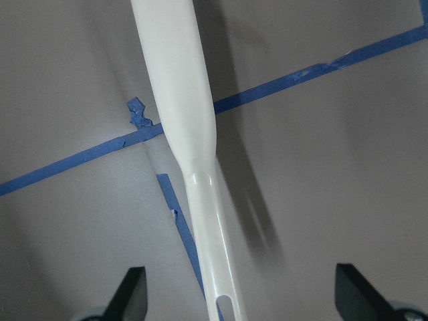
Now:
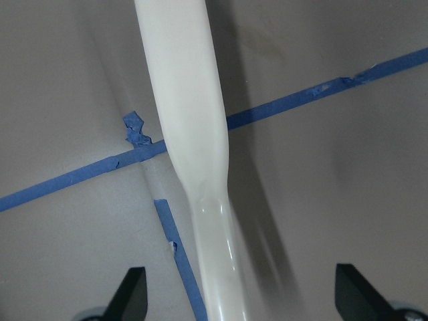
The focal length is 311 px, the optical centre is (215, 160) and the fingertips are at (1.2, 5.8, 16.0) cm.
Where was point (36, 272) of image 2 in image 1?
[60, 236]
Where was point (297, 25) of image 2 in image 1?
[280, 16]
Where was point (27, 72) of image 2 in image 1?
[41, 64]
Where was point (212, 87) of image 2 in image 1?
[200, 79]
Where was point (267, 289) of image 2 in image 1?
[255, 249]
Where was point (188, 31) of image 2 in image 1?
[179, 30]
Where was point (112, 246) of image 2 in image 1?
[122, 214]
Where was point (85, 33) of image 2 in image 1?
[90, 27]
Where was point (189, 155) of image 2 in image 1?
[182, 137]
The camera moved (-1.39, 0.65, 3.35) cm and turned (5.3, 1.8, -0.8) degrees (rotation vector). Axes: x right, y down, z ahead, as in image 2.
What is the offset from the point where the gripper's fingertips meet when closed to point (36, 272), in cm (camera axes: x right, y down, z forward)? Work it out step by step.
Same point in image 1: (60, 236)
Lens distortion: small
Corrected for the turn = (60, 236) rotated by (-5.3, -1.8, 0.8) degrees = (42, 266)
Parallax in x = 42 - 36 = 6 px, too small to triangulate
Depth by eye ~ 24.2 cm
Right of the camera = (x - centre x) * depth / focal length = (36 - 215) * 24.2 / 311 = -13.9 cm
Down from the camera = (y - centre y) * depth / focal length = (272 - 160) * 24.2 / 311 = 8.7 cm
Offset = (right, down, depth) - fingertips = (-13.9, 8.7, 24.2) - (1.2, 5.8, 16.0) = (-15.1, 2.9, 8.2) cm
Would closing now pinch that exact spot? no
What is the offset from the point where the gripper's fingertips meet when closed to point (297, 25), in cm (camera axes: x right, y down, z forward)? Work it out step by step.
Same point in image 1: (280, 16)
Lens distortion: small
Corrected for the turn = (280, 16) rotated by (-5.3, -1.8, 0.8) degrees = (269, 51)
Parallax in x = 269 - 297 = -28 px
Pixels from centre = 269 - 215 = 54 px
Depth = (focal length * move right - pixels from centre * move ahead) / parallax = (311 * (-1.39) - 54 * 3.35) / (-28) = (-432.29 - 180.9) / (-28) = -613.19 / (-28) = 21.9 cm
Right of the camera = (x - centre x) * depth / focal length = (297 - 215) * 21.9 / 311 = 5.8 cm
Down from the camera = (y - centre y) * depth / focal length = (25 - 160) * 21.9 / 311 = -9.5 cm
Offset = (right, down, depth) - fingertips = (5.8, -9.5, 21.9) - (1.2, 5.8, 16.0) = (4.6, -15.3, 5.9) cm
Would closing now pinch that exact spot? no
